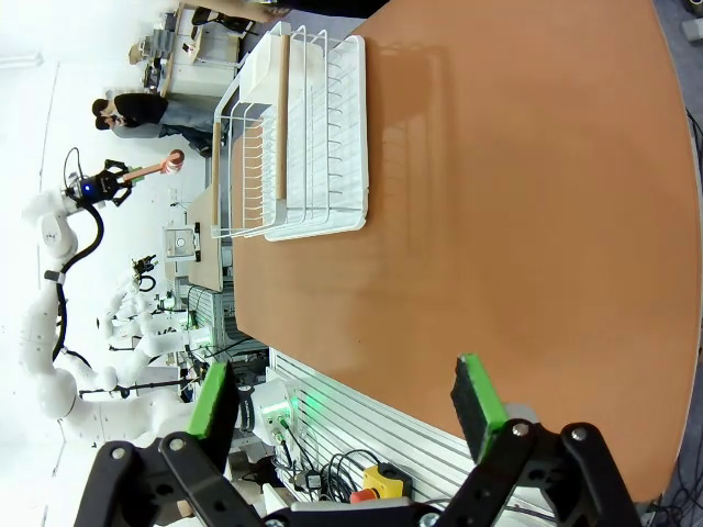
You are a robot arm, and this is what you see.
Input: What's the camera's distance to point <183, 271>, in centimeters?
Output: Point <183, 271> sits 259.6 cm from the camera.
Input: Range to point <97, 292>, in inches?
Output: Looking through the camera, point <97, 292> is about 117.4 in away.
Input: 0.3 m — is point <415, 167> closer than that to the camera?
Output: No
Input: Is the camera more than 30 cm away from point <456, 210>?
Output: Yes
